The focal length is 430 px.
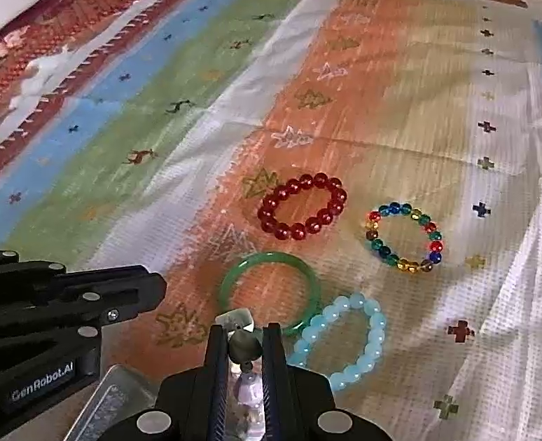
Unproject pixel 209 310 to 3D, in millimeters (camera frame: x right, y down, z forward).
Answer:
(-45, 66, 312)

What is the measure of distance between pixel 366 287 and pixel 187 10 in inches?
23.60

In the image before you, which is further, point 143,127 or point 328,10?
point 328,10

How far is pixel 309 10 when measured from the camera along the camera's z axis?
2.014 feet

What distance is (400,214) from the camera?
0.346 metres

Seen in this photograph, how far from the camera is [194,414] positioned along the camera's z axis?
7.8cm

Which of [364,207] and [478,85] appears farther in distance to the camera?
[478,85]

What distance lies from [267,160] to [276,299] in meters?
0.150

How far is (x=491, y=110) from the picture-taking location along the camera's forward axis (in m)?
0.416

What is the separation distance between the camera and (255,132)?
1.437 ft

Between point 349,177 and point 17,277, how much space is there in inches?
11.47

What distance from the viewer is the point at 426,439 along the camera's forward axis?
226 millimetres

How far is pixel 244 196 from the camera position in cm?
38.2

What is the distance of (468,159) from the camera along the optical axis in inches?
14.67

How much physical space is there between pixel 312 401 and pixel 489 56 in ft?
1.813

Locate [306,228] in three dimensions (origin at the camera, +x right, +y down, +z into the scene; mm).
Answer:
(29, 6, 348)

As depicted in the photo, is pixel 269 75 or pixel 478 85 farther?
pixel 269 75

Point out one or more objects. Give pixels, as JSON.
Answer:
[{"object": "pale bead bracelet", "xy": [245, 397]}]
